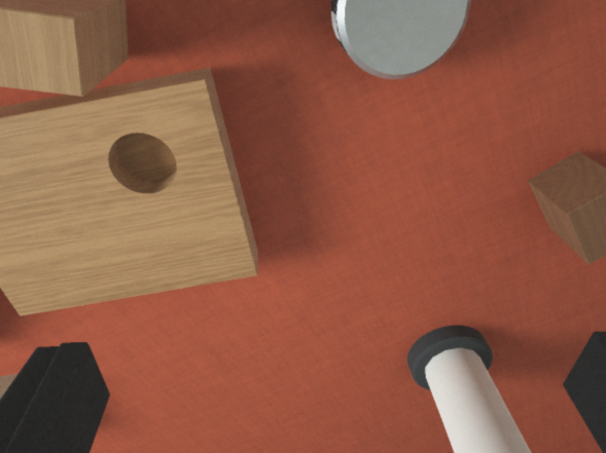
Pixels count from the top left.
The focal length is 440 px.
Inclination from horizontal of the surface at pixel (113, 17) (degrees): 90
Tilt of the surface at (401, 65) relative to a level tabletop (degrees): 0
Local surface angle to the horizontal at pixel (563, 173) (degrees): 90
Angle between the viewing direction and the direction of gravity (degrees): 33
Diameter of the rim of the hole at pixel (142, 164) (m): 0.048
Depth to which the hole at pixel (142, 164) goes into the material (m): 0.022
